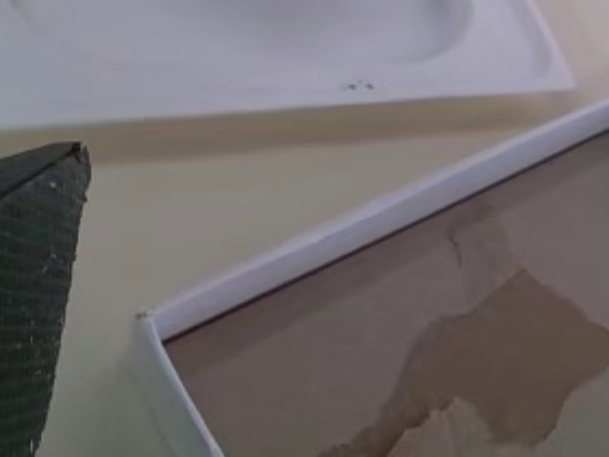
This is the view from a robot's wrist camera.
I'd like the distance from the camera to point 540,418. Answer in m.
0.20
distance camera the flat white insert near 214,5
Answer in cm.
23
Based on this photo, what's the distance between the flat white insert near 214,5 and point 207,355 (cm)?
10
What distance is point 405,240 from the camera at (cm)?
21
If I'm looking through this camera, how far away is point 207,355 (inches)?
7
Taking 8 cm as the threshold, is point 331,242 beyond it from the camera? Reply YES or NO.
YES
